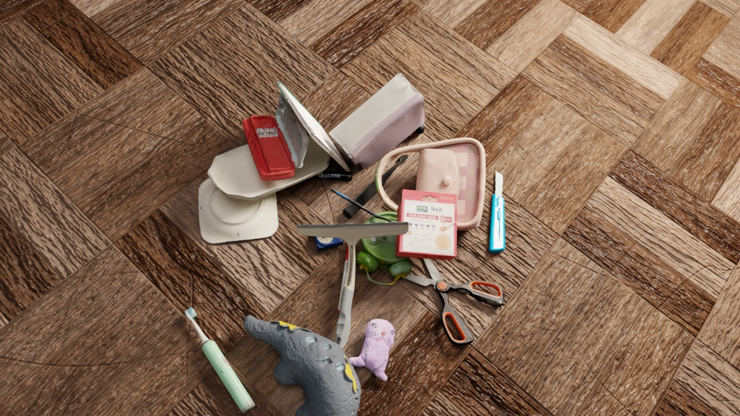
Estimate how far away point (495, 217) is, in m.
1.169
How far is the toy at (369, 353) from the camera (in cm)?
99.6
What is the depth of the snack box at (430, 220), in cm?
104.2
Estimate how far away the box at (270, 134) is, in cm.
111.3
